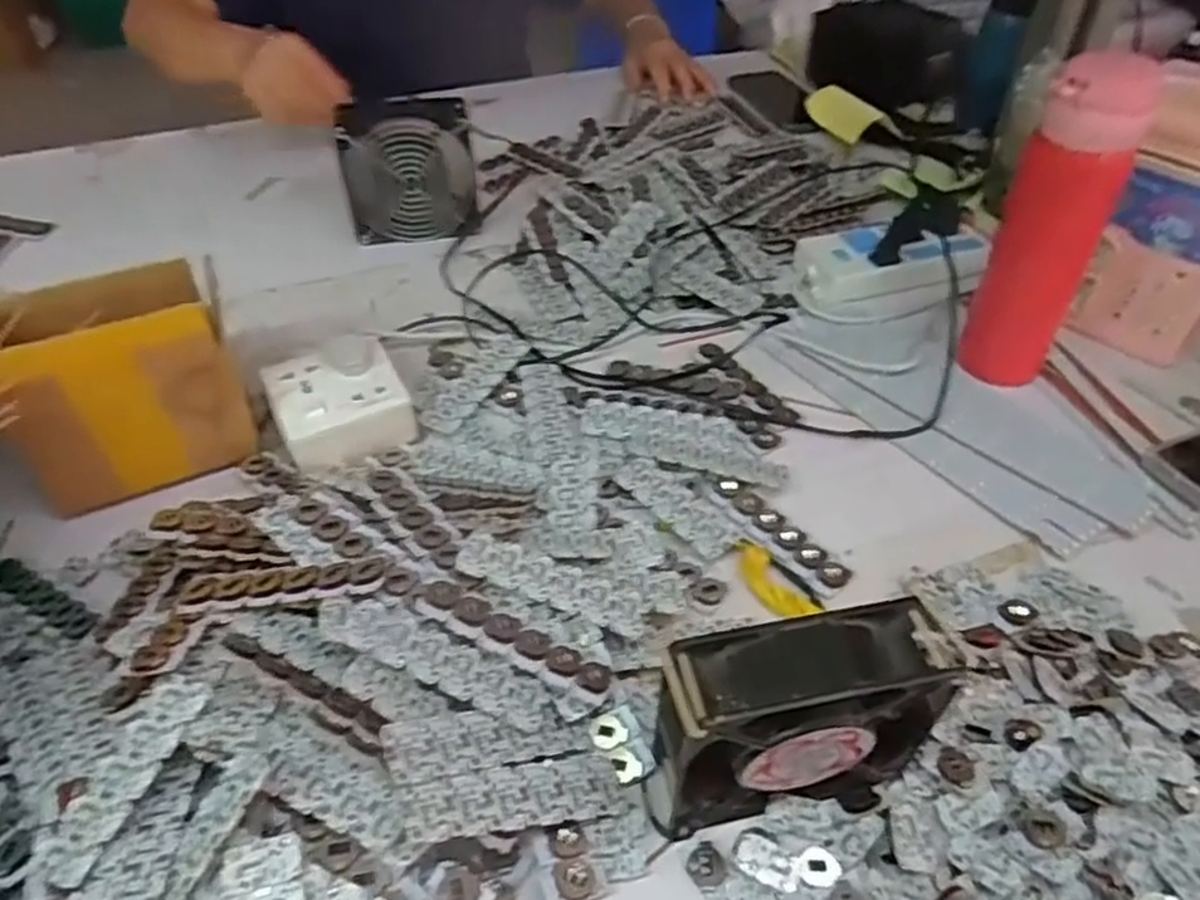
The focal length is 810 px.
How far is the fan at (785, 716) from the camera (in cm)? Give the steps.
Opposite edges: (655, 731), (964, 674)
True size ≈ 14.3 cm
Size in pixels = √((964 - 655)² + (731 - 674)²) = 314 px
Distance = focal length × true size / size in pixels = 810 × 14.3 / 314 = 36.9 cm
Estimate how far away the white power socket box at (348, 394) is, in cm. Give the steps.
Opposite edges: (275, 424), (402, 382)
True size ≈ 9.8 cm
Size in pixels = √((402 - 275)² + (424 - 382)²) = 134 px
Distance = focal length × true size / size in pixels = 810 × 9.8 / 134 = 59.2 cm
